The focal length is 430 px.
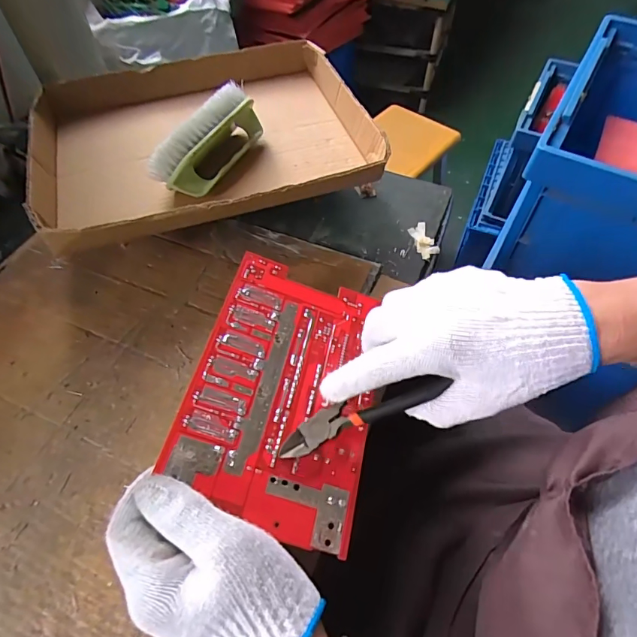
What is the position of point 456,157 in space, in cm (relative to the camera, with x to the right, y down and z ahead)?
(55.1, -64.4, 173.8)

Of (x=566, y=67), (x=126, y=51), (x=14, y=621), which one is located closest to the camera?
(x=14, y=621)

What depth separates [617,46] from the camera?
0.637 metres

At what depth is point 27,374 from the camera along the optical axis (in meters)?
0.376

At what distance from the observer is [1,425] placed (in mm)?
350

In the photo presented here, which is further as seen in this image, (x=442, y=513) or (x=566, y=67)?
(x=566, y=67)

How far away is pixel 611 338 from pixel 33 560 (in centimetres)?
39.3

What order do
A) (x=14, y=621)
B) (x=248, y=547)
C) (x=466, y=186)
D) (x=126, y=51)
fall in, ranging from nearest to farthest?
(x=248, y=547) → (x=14, y=621) → (x=126, y=51) → (x=466, y=186)

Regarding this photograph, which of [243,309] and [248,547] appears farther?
[243,309]

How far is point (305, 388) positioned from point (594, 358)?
18.1cm

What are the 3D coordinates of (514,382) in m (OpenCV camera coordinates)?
(0.109, 0.036, 0.241)

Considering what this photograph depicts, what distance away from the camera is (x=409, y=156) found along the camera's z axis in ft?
3.643

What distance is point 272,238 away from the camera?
18.27 inches

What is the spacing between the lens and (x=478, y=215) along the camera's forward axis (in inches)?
45.41

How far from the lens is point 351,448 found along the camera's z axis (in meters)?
0.304

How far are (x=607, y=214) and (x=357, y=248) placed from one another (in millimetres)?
293

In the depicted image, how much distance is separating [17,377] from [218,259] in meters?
0.206

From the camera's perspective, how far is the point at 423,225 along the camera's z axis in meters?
0.478

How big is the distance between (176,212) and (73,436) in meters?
0.197

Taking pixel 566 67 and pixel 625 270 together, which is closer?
pixel 625 270

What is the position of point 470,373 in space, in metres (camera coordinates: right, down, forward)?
(0.087, 0.031, 0.248)

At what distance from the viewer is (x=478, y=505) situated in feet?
1.428

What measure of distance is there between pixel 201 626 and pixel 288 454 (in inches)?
4.02
